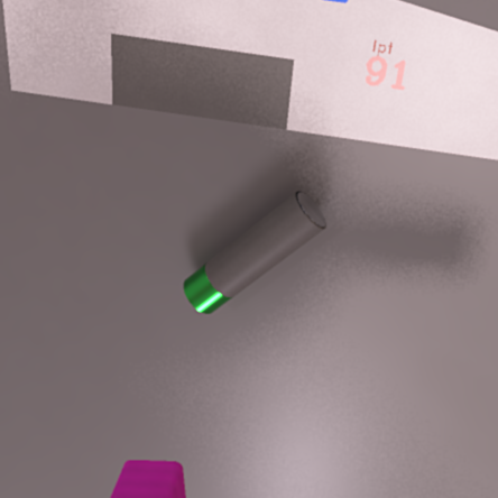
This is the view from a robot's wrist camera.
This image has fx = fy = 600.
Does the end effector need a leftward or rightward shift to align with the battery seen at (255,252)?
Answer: Left.
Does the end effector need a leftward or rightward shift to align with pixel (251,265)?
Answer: Left.
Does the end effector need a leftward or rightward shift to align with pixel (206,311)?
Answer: Left.
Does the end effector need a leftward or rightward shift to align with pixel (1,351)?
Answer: Left.
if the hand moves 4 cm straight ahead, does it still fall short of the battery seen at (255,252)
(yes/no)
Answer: yes
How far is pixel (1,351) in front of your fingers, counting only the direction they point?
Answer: 0.105 m in the pointing direction.
